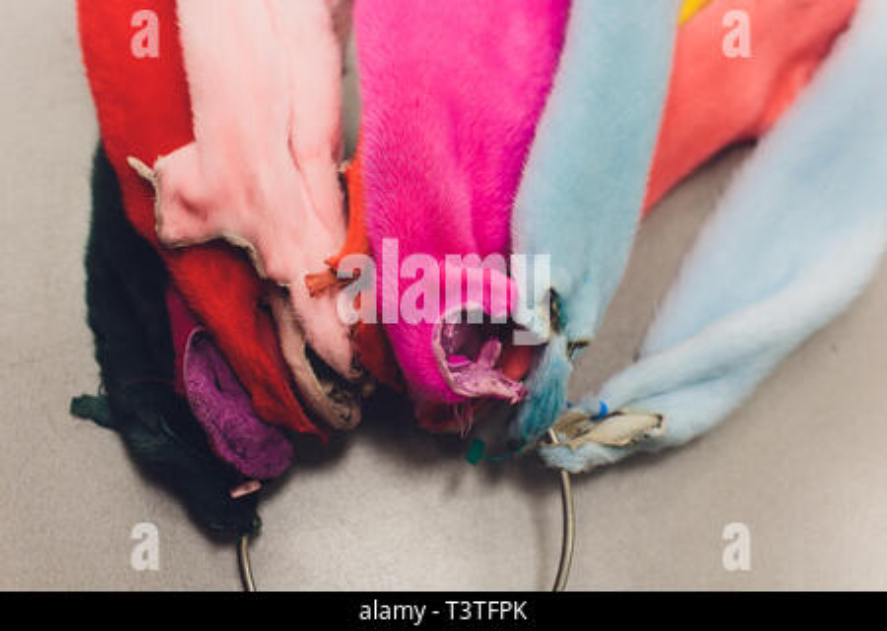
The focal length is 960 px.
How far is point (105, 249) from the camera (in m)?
0.326
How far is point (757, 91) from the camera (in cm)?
34.8
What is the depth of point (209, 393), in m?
0.310
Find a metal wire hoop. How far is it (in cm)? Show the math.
Pixel: (564, 537)
Opposite edges: (237, 560), (572, 521)
Span in pixels = sqrt((572 - 237)**2 + (560 - 521)**2) = 337 px
True span ~ 11.8 cm
Distance = focal length * true span / span in pixels = 960 * 11.8 / 337 = 33.6 cm
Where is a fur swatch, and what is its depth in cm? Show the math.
Pixel: (146, 367)
Opposite edges: (95, 158), (209, 529)
Span in pixels = sqrt((209 - 95)**2 + (529 - 158)**2) = 388 px
True span ~ 13.1 cm
Distance = focal length * true span / span in pixels = 960 * 13.1 / 388 = 32.4 cm
